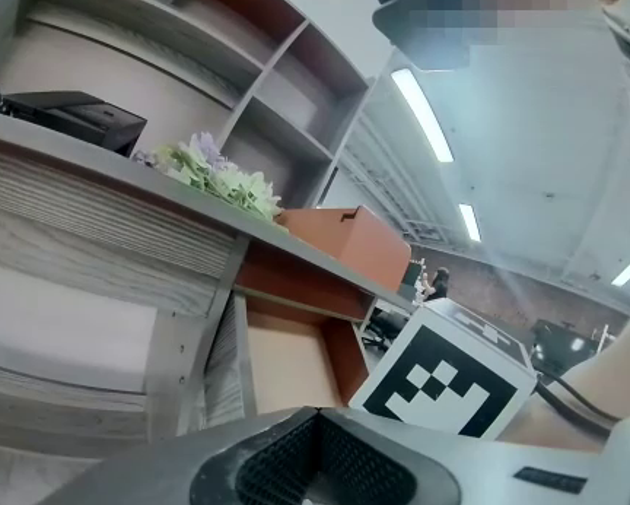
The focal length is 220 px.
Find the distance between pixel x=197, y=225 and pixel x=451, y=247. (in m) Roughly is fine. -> Just about 5.74m.
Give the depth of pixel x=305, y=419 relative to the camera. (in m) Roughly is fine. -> Roughly 0.08m from the viewpoint.
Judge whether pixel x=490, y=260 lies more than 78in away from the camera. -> yes
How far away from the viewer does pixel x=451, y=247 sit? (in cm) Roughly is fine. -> I'd estimate 483cm.
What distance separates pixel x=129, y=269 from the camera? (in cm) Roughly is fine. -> It's about 13cm away.
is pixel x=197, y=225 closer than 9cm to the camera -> no
